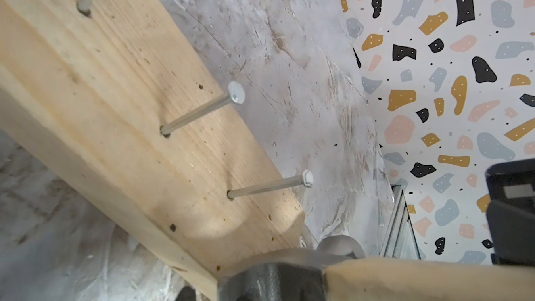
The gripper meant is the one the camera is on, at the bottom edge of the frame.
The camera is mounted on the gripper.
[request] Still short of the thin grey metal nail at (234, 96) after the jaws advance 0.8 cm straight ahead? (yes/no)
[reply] Yes.
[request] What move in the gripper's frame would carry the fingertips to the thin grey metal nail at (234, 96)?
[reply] Left by 0.2 cm / up by 6.3 cm / forward by 2.0 cm.
